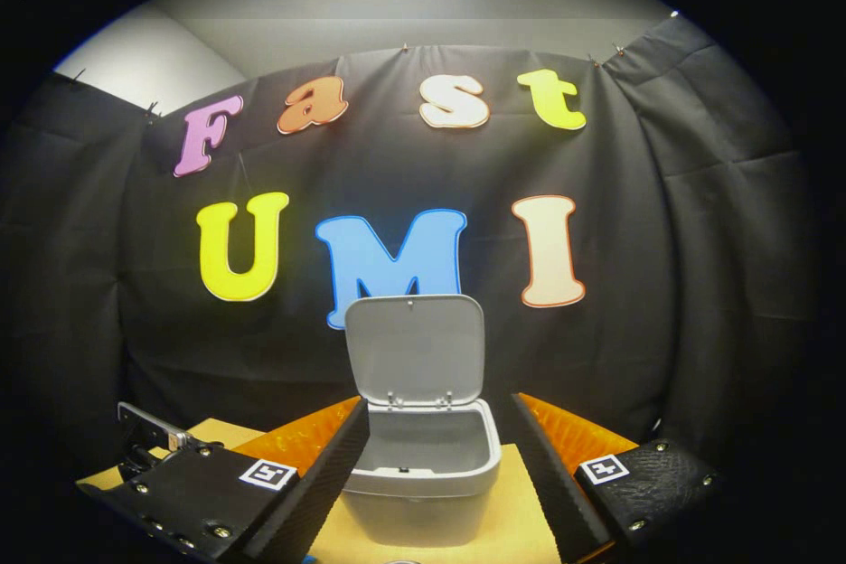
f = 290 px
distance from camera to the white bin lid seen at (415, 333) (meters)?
0.381 meters
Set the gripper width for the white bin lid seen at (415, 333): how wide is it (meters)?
0.190 meters
